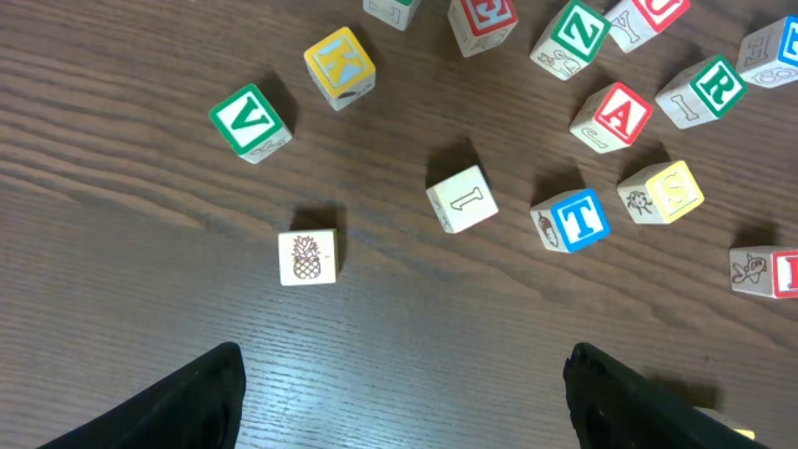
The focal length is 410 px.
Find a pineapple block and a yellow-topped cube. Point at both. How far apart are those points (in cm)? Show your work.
Pineapple block: pixel (308, 247), depth: about 22.3 cm
Yellow-topped cube: pixel (339, 62), depth: about 22.4 cm
Gap in the image plane: about 10.4 cm
Depth gap = 22.4 - 22.3 = 0.1 cm
Distance = sqrt(gap in the image plane^2 + depth gap^2) = sqrt(10.4^2 + 0.1^2) = 10.4 cm
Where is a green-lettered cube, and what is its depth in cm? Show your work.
Pixel: (245, 117)
Edges: (228, 141), (273, 109)
Apparent size = sqrt((273 - 228)^2 + (141 - 109)^2) = 55 px
Actual size: about 3.0 cm
Distance from the camera = focal length * actual size / apparent size = 410 * 3.0 / 55 = 22.4 cm
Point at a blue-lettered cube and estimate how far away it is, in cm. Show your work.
Pixel: (569, 217)
Edges: (540, 234), (602, 208)
Apparent size = sqrt((602 - 540)^2 + (234 - 208)^2) = 67 px
Actual size: about 3.9 cm
Distance from the camera = focal length * actual size / apparent size = 410 * 3.9 / 67 = 23.9 cm
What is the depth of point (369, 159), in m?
0.256
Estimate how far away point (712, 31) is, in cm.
27.9
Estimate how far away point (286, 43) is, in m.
0.251
